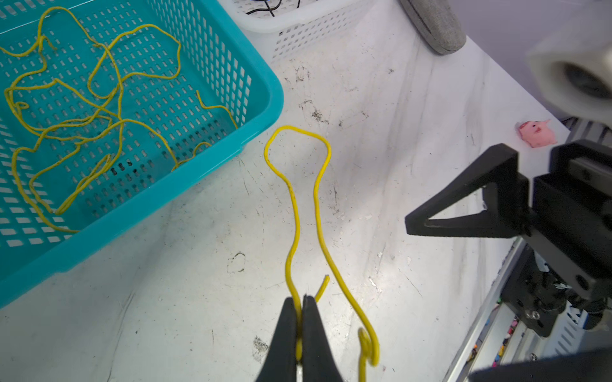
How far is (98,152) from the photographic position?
248mm

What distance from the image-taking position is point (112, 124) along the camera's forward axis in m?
0.25

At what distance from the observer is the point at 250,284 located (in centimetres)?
24.5

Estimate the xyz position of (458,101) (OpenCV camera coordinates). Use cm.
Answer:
(26.8, -13.8, 36.5)

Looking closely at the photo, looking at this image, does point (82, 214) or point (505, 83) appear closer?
point (82, 214)

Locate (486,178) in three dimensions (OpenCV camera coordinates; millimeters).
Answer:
(123, -6, 143)

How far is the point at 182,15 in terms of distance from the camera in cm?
23.8

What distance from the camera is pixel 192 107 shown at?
11.04 inches

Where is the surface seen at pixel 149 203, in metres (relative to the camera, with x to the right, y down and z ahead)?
(-0.109, 0.010, 0.155)

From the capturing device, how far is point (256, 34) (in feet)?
0.71

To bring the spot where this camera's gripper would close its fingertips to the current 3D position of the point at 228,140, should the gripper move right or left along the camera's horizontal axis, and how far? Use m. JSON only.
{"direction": "left", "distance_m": 0.057}

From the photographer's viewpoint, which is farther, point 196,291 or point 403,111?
point 403,111

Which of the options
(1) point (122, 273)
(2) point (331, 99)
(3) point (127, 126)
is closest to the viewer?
(1) point (122, 273)

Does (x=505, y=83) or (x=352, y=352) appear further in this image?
(x=505, y=83)

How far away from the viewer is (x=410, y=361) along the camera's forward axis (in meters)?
0.25

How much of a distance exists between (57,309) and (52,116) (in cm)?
19.9

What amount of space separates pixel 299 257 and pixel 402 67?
0.34 m

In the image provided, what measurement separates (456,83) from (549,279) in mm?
306

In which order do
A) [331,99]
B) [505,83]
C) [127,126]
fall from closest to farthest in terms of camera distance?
[127,126], [331,99], [505,83]

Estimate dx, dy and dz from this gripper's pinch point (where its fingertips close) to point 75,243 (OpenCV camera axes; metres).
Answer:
(-0.146, -0.017, 0.046)

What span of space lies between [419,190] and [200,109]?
0.32 m

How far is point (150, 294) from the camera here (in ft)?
0.75

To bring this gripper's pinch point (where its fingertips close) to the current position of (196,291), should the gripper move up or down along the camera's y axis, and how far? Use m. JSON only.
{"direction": "down", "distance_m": 0.055}

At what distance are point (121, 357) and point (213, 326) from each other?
0.282 ft

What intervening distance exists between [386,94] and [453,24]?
0.17m

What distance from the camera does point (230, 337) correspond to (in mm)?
230

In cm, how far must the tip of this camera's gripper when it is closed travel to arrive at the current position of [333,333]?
19.0
